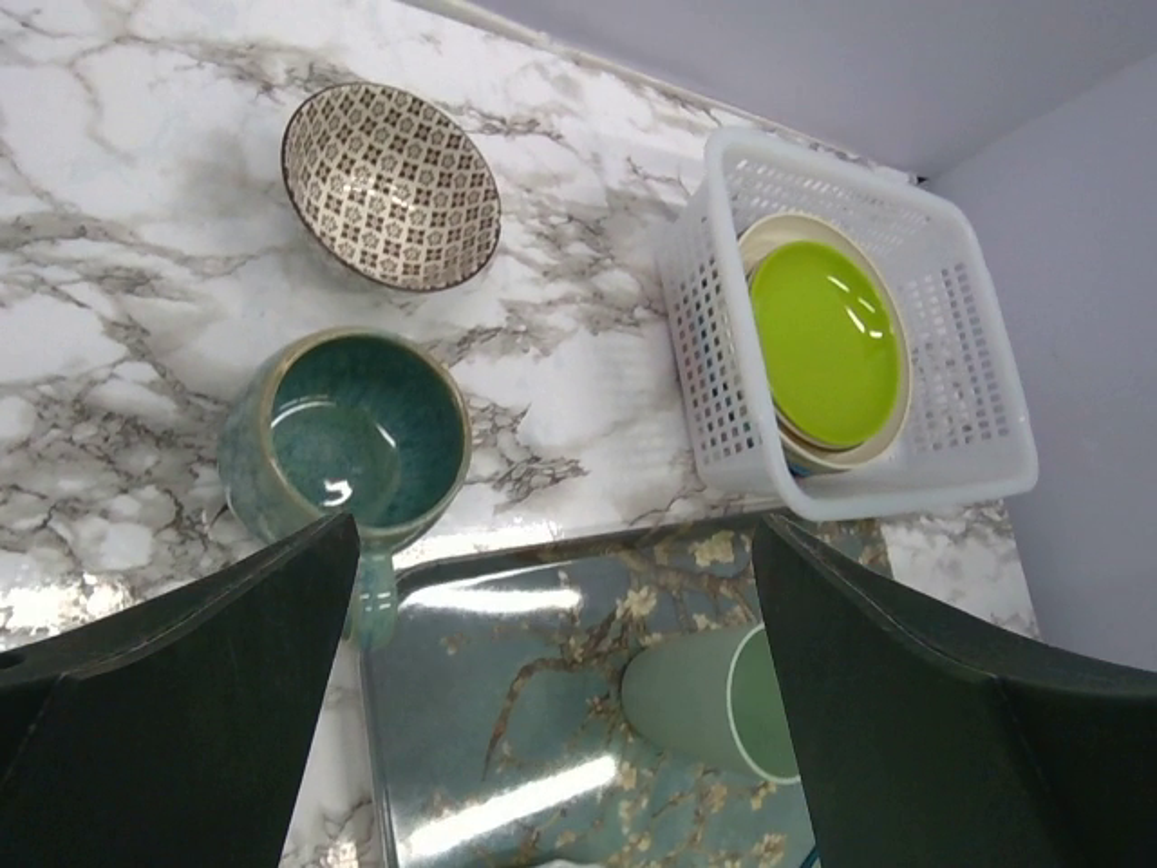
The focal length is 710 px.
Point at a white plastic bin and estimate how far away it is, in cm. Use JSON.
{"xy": [966, 451], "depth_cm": 63.7}
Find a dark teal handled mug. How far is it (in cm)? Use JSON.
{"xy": [351, 424], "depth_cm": 37.0}
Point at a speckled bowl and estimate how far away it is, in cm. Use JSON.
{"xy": [387, 181], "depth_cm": 41.1}
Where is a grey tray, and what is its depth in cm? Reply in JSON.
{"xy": [508, 754], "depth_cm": 38.1}
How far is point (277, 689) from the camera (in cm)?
11.3
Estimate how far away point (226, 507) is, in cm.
33.8
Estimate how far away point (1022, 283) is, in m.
0.796
